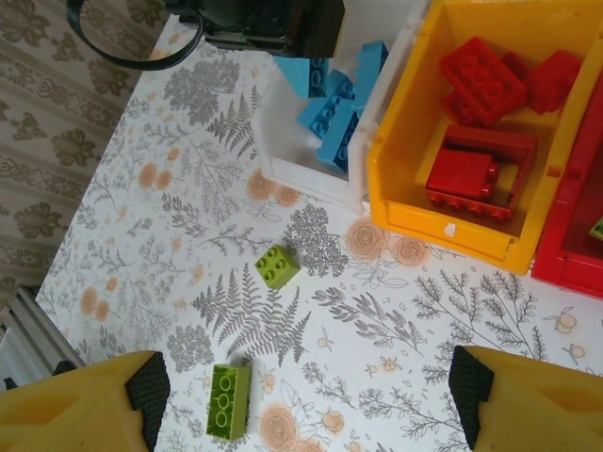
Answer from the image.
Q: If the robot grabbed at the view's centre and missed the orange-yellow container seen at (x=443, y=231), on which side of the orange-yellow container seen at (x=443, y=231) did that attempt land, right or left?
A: left
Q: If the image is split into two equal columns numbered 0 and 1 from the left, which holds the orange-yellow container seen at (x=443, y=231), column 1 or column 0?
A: column 1
